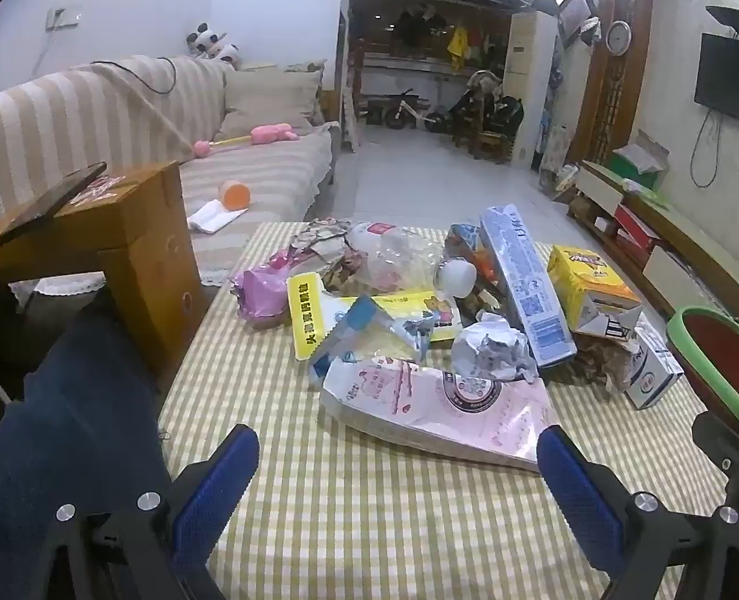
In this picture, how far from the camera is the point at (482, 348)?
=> approx. 23.7 centimeters
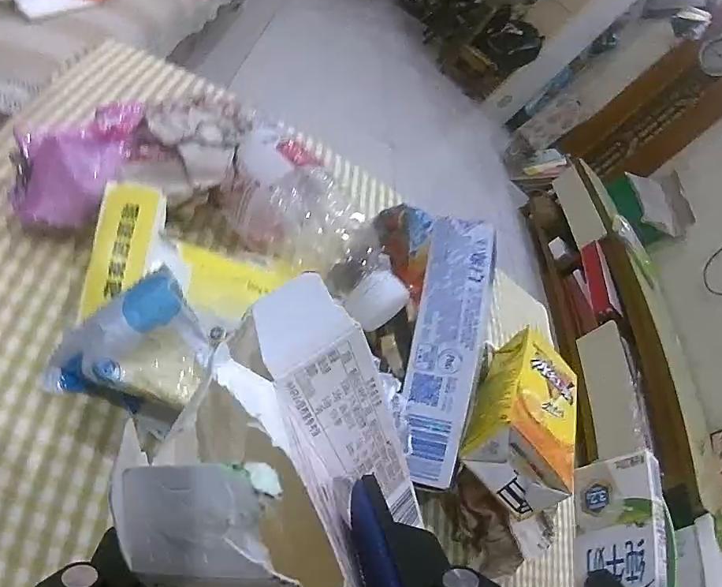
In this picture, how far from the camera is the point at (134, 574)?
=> approx. 6.3 centimeters
